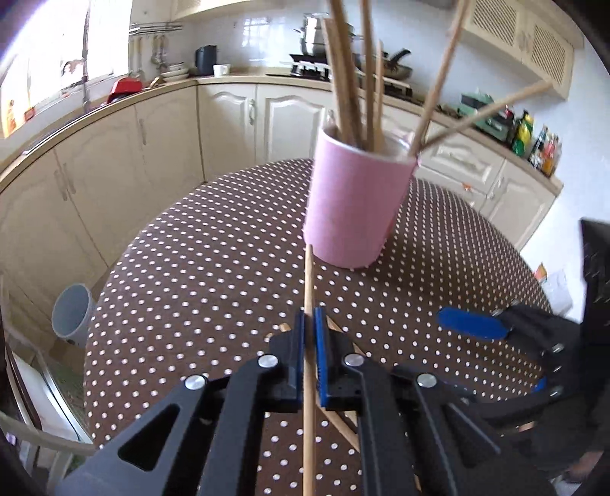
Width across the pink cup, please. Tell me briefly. Around 7.3cm, I'd say.
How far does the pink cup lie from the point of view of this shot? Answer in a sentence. It's roughly 15.6cm from the lens.
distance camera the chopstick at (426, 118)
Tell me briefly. 12.7cm or so.
